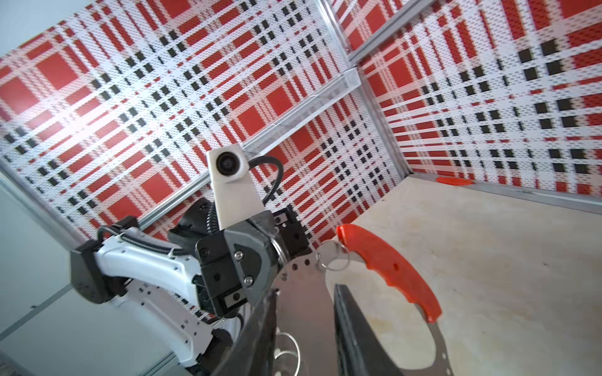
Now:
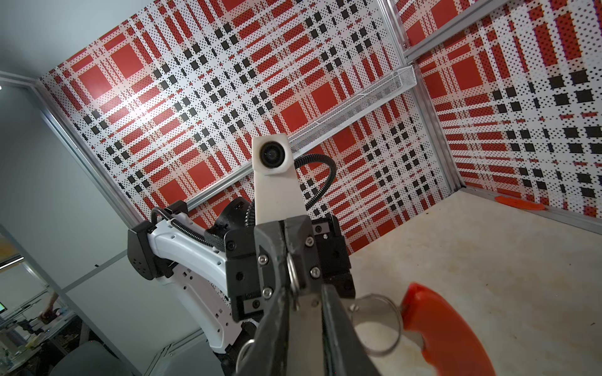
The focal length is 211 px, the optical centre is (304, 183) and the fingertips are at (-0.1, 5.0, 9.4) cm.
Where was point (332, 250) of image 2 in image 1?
[292, 234]
